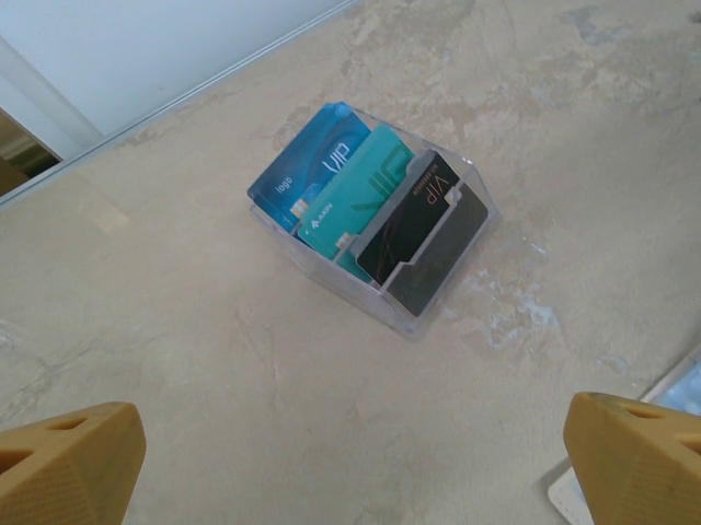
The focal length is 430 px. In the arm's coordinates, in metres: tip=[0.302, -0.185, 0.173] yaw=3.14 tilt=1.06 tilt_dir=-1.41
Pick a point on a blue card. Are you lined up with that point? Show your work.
Blue card: at (301, 176)
Spot straight below the gripper: (431, 485)
Error right in the image ≈ -0.057 m
Error up in the image ≈ 0.170 m
Image right, in the arm's axes = (cos(yaw), sin(yaw)) = (cos(3.14), sin(3.14)) = (-1.000, 0.002)
Image up, in the arm's axes = (-sin(yaw), cos(yaw)) = (-0.002, -1.000)
Move = error right × image right + error up × image up = -0.057 × (-1.000, 0.002) + 0.170 × (-0.002, -1.000) = (0.057, -0.170) m
Target = tip + move = (0.302, -0.185) + (0.057, -0.170) = (0.359, -0.355) m
Length of the move = √(0.057² + (-0.170)²) = 0.179 m
Lined up (within 0.02 m)? 0.179 ≥ 0.02, so no
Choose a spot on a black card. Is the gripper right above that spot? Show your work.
Black card: at (423, 224)
Spot straight below the gripper: (431, 485)
Error right in the image ≈ 0.014 m
Error up in the image ≈ 0.137 m
Image right, in the arm's axes = (cos(yaw), sin(yaw)) = (cos(3.14), sin(3.14)) = (-1.000, 0.002)
Image up, in the arm's axes = (-sin(yaw), cos(yaw)) = (-0.002, -1.000)
Move = error right × image right + error up × image up = 0.014 × (-1.000, 0.002) + 0.137 × (-0.002, -1.000) = (-0.014, -0.137) m
Target = tip + move = (0.302, -0.185) + (-0.014, -0.137) = (0.288, -0.322) m
Length of the move = √((-0.014)² + (-0.137)²) = 0.138 m
Lined up (within 0.02 m)? 0.138 ≥ 0.02, so no
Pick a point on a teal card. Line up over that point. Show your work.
Teal card: at (355, 191)
Spot straight below the gripper: (431, 485)
Error right in the image ≈ -0.024 m
Error up in the image ≈ 0.158 m
Image right, in the arm's axes = (cos(yaw), sin(yaw)) = (cos(3.14), sin(3.14)) = (-1.000, 0.002)
Image up, in the arm's axes = (-sin(yaw), cos(yaw)) = (-0.002, -1.000)
Move = error right × image right + error up × image up = -0.024 × (-1.000, 0.002) + 0.158 × (-0.002, -1.000) = (0.024, -0.158) m
Target = tip + move = (0.302, -0.185) + (0.024, -0.158) = (0.326, -0.343) m
Length of the move = √(0.024² + (-0.158)²) = 0.160 m
Lined up before moving (within 0.02 m)? 0.160 ≥ 0.02, so no
